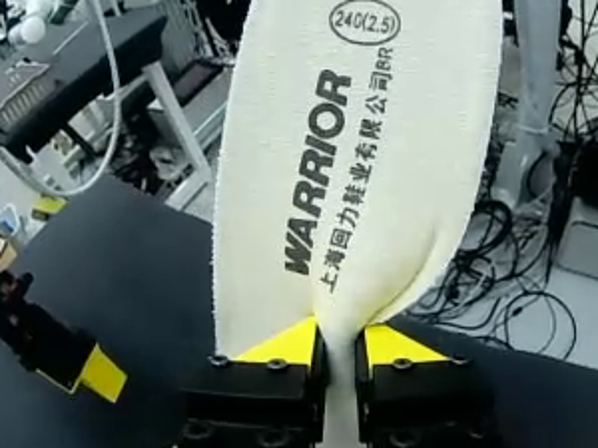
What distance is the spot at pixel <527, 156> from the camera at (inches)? 40 inches
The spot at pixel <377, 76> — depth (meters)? 0.09 meters
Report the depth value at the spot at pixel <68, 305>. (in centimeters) 52 centimeters
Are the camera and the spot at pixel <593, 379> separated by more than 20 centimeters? yes
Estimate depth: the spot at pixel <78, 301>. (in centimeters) 52 centimeters
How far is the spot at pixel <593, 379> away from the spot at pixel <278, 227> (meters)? 0.35 meters
